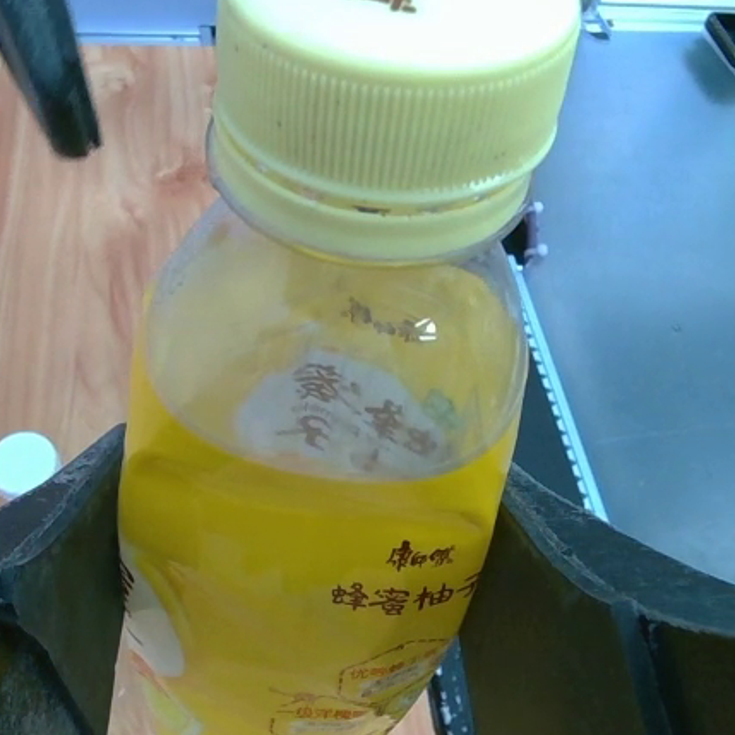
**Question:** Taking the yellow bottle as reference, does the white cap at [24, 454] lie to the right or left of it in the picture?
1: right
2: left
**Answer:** 2

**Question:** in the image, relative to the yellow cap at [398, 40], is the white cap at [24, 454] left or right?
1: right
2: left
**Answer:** 2

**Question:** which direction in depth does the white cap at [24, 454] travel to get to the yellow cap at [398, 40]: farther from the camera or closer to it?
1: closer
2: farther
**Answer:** 1

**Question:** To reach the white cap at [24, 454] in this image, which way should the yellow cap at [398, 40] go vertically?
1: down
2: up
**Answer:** 1

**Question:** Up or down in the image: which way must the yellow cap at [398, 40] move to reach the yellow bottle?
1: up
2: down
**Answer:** 2

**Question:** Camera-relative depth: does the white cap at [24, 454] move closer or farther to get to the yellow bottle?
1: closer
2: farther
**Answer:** 1

